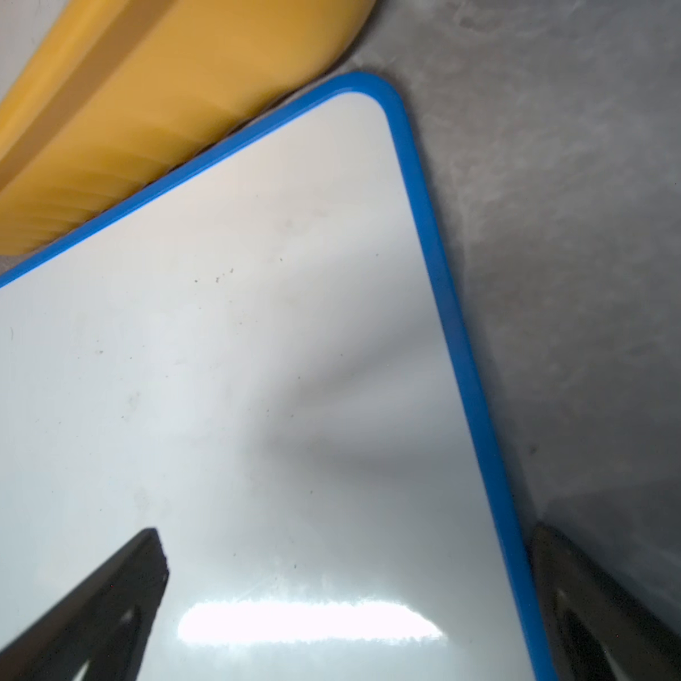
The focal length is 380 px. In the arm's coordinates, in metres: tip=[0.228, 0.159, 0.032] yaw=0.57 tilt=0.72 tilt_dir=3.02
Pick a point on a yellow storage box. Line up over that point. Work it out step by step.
Yellow storage box: pixel (142, 76)
Going straight down, the gripper lands at: (399, 511)
Gap right in the picture ~ -0.059 m
Gap up in the picture ~ 0.117 m
Picture right, in the arm's axes = (cos(yaw), sin(yaw)) = (cos(0.57), sin(0.57)) = (0.842, 0.540)
Picture up, in the arm's axes = (-sin(yaw), cos(yaw)) = (-0.540, 0.842)
Move = gap right * picture right + gap up * picture up = -0.059 * (0.842, 0.540) + 0.117 * (-0.540, 0.842) = (-0.113, 0.067) m
Target = tip + move = (0.228, 0.159) + (-0.113, 0.067) = (0.115, 0.226) m
Length of the move = sqrt((-0.113)**2 + 0.067**2) = 0.131 m
Lined up before moving (within 0.02 m)? 0.131 >= 0.02, so no
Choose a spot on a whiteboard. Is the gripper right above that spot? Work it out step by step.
Whiteboard: pixel (210, 377)
Going straight down, the gripper lands at: (399, 511)
Gap right in the picture ~ -0.071 m
Gap up in the picture ~ 0.034 m
Picture right, in the arm's axes = (cos(yaw), sin(yaw)) = (cos(0.57), sin(0.57)) = (0.842, 0.540)
Picture up, in the arm's axes = (-sin(yaw), cos(yaw)) = (-0.540, 0.842)
Move = gap right * picture right + gap up * picture up = -0.071 * (0.842, 0.540) + 0.034 * (-0.540, 0.842) = (-0.078, -0.010) m
Target = tip + move = (0.228, 0.159) + (-0.078, -0.010) = (0.150, 0.149) m
Length of the move = sqrt((-0.078)**2 + (-0.010)**2) = 0.079 m
Lined up (within 0.02 m)? 0.079 >= 0.02, so no
